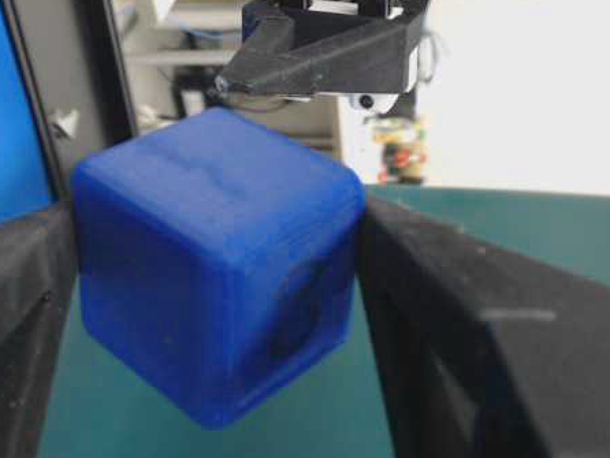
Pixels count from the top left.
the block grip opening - 0.054 m.
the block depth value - 0.130 m.
